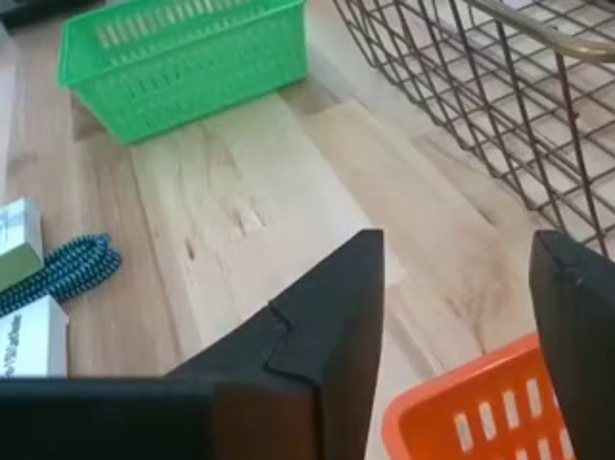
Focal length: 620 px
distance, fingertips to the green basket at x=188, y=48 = 302 mm
